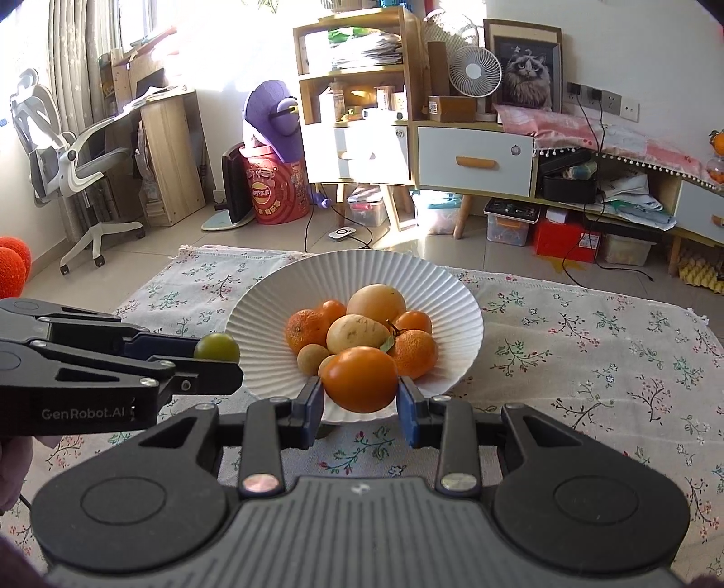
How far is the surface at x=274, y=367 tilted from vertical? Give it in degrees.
about 62 deg

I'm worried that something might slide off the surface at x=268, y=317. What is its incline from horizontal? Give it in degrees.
about 27 deg

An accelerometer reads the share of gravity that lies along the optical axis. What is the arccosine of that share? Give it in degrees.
about 56 deg

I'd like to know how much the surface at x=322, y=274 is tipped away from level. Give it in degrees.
about 29 deg

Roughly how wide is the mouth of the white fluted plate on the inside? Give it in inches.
about 8 in

